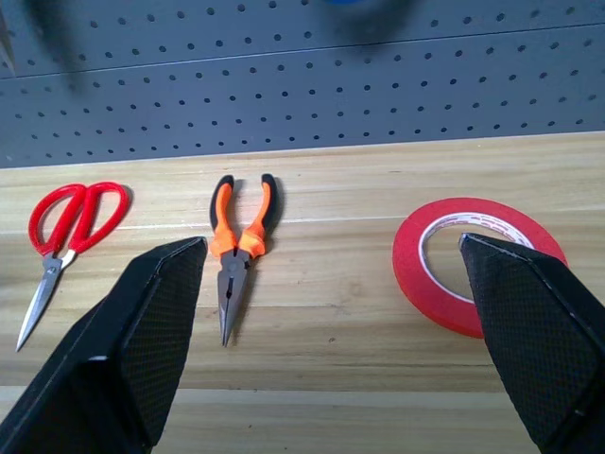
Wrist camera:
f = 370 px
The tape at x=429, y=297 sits 24.2cm from the camera.
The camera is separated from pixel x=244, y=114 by 35.8cm.
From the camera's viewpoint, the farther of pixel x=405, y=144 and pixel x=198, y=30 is pixel x=405, y=144.
